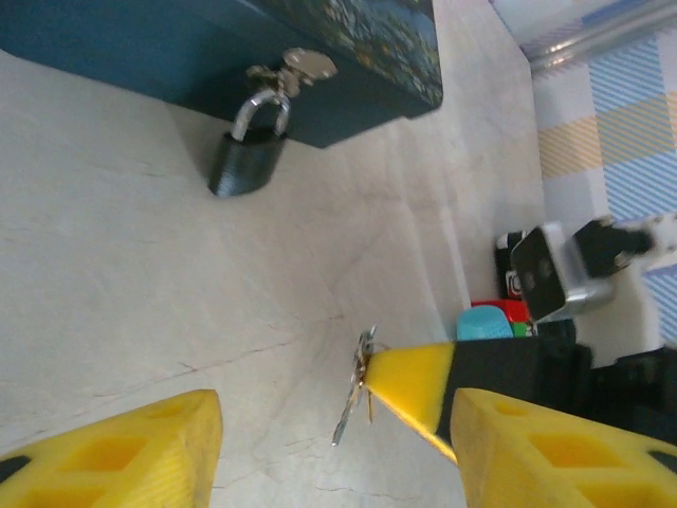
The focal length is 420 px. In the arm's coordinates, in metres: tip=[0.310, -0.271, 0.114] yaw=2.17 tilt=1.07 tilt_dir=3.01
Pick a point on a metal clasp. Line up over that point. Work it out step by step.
Metal clasp: at (291, 69)
Where the gripper would land: (135, 394)
Gap right in the picture ≈ 0.014 m
Gap up in the picture ≈ 0.114 m
Picture right, in the arm's axes = (cos(yaw), sin(yaw)) = (cos(2.17), sin(2.17)) = (-0.564, 0.826)
Picture up, in the arm's axes = (-sin(yaw), cos(yaw)) = (-0.826, -0.564)
Move = gap right * picture right + gap up * picture up = 0.014 * (-0.564, 0.826) + 0.114 * (-0.826, -0.564) = (-0.102, -0.053) m
Target = tip + move = (0.310, -0.271) + (-0.102, -0.053) = (0.208, -0.324) m
Distance to move = sqrt((-0.102)^2 + (-0.053)^2) = 0.115 m
Lined up to begin with (within 0.02 m)? 0.115 >= 0.02, so no
